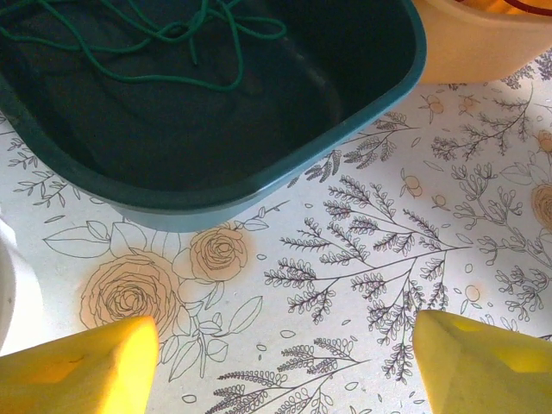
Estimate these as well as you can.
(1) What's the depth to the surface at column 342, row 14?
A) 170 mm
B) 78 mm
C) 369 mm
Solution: A
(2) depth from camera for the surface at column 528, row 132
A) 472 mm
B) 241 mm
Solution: B
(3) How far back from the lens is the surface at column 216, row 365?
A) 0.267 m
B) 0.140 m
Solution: B
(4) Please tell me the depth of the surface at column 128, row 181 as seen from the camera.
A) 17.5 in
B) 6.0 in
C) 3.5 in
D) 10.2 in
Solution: B
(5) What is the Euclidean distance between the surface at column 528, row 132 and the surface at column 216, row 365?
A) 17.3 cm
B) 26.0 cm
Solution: B
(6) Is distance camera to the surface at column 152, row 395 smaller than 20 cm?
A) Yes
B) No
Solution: A
